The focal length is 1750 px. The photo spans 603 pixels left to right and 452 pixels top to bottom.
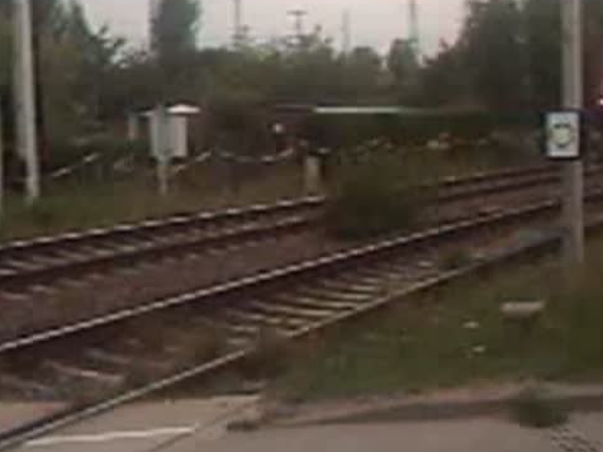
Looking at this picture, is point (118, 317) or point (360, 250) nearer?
point (118, 317)

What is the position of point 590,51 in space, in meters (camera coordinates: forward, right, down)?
(56.01, 9.28, -5.61)

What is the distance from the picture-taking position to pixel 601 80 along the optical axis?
45702 millimetres

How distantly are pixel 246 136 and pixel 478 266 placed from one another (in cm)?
2766

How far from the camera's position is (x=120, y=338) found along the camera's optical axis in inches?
564

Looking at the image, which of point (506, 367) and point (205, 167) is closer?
point (506, 367)

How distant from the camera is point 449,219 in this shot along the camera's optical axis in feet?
88.3

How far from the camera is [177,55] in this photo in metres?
71.2

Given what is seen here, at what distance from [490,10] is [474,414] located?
4903 cm

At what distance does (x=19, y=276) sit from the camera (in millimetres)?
18832

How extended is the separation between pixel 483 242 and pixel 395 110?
29.7 meters

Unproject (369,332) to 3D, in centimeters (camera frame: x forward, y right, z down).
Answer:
(1438, 56, 87)

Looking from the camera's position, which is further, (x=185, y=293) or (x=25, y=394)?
(x=185, y=293)

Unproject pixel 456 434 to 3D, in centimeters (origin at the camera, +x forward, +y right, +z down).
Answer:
(916, 81, 109)

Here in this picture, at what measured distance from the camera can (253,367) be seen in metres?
12.5

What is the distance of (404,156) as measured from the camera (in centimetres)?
3448

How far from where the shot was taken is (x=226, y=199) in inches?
1285

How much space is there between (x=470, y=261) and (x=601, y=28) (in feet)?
147

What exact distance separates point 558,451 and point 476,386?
176 cm

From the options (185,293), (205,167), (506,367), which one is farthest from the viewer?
(205,167)

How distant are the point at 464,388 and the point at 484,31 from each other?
47962mm

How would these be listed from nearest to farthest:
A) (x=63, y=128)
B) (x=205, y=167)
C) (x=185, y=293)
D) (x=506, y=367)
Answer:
(x=506, y=367), (x=185, y=293), (x=205, y=167), (x=63, y=128)

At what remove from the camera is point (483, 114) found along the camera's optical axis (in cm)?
5556
